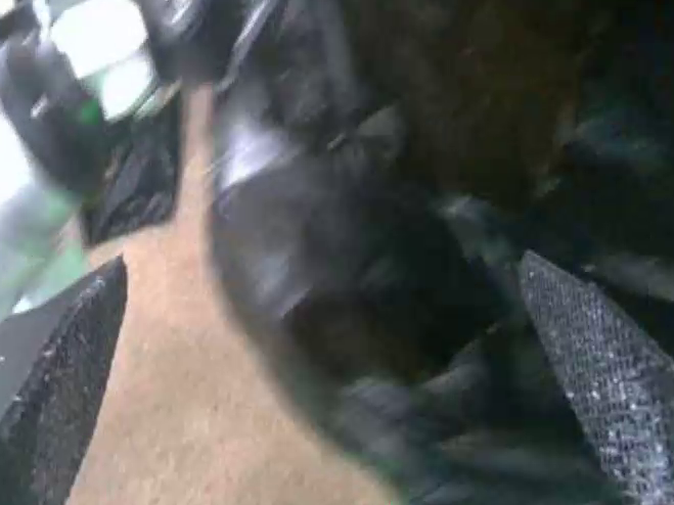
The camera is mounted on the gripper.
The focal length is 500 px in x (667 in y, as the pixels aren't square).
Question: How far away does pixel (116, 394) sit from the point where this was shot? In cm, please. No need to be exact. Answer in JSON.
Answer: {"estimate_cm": 74}

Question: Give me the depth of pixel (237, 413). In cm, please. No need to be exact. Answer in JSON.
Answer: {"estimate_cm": 68}

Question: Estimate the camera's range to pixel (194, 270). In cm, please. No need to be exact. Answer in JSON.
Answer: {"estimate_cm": 78}

